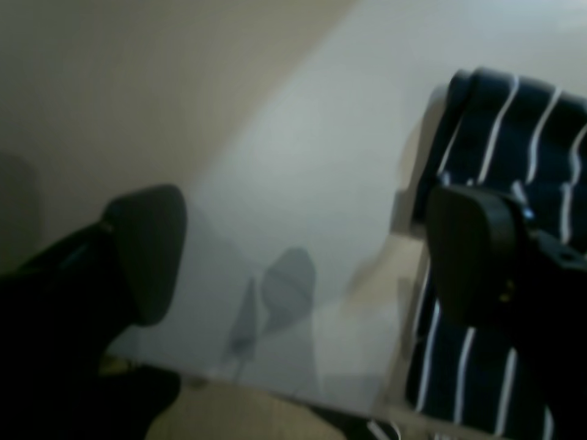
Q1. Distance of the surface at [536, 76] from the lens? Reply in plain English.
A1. The surface at [536, 76] sits about 7.9 inches away.

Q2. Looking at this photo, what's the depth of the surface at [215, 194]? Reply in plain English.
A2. Close to 8.4 inches.

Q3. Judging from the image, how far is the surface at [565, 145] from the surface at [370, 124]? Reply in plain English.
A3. Estimated: 4.7 inches.

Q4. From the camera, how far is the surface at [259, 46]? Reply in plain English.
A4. It's about 8.8 inches away.

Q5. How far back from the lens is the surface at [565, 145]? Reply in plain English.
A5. The camera is 7.6 inches from the surface at [565, 145].

